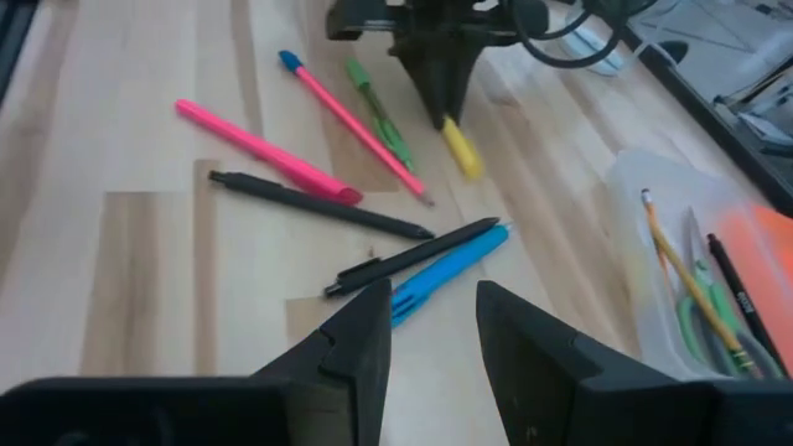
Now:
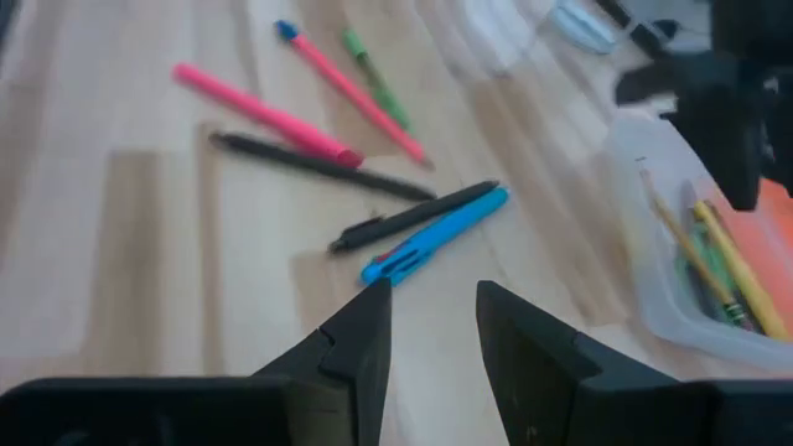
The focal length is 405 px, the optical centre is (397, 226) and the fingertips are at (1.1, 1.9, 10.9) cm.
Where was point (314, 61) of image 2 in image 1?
[315, 93]
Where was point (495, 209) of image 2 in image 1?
[494, 248]
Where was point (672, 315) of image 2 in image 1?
[672, 362]
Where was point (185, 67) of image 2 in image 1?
[185, 104]
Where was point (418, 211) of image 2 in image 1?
[416, 251]
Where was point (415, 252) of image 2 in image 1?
[412, 296]
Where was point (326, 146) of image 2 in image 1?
[324, 184]
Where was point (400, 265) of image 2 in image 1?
[397, 310]
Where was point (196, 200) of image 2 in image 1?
[192, 243]
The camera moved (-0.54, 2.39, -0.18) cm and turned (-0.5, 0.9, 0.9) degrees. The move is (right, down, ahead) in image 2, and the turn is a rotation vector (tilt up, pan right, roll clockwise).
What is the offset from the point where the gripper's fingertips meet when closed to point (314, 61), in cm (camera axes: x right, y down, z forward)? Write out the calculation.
Match in image 1: (315, 93)
Lens distortion: small
Without the rotation = (315, 93) rotated by (0.5, -0.9, -0.9) degrees = (306, 90)
Disparity in y = 90 - 61 = 29 px
Pixels from centre = 90 - 226 = -136 px
Depth = (focal length * move down - pixels from centre * move ahead) / disparity = (405 * 2.39 - (-136) * (-0.18)) / 29 = (967.95 - 24.48) / 29 = 943.47 / 29 = 32.5 cm
Right of the camera = (x - centre x) * depth / focal length = (314 - 397) * 32.5 / 405 = -6.7 cm
Down from the camera = (y - centre y) * depth / focal length = (61 - 226) * 32.5 / 405 = -13.2 cm
Offset = (right, down, depth) - fingertips = (-6.7, -13.2, 32.5) - (1.1, 1.9, 10.9) = (-7.8, -15.1, 21.6) cm
Between the fingers? no
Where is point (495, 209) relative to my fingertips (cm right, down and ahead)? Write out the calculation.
Match in image 1: (494, 248)
Lens distortion: small
Without the rotation = (494, 248) rotated by (0.5, -0.9, -0.9) degrees = (488, 243)
Disparity in y = 243 - 209 = 34 px
Pixels from centre = 243 - 226 = 17 px
Depth = (focal length * move down - pixels from centre * move ahead) / disparity = (405 * 2.39 - 17 * (-0.18)) / 34 = (967.95 - (-3.06)) / 34 = 971.01 / 34 = 28.6 cm
Right of the camera = (x - centre x) * depth / focal length = (495 - 397) * 28.6 / 405 = 6.9 cm
Down from the camera = (y - centre y) * depth / focal length = (209 - 226) * 28.6 / 405 = -1.2 cm
Offset = (right, down, depth) - fingertips = (6.9, -1.2, 28.6) - (1.1, 1.9, 10.9) = (5.8, -3.1, 17.7) cm
Between the fingers? no
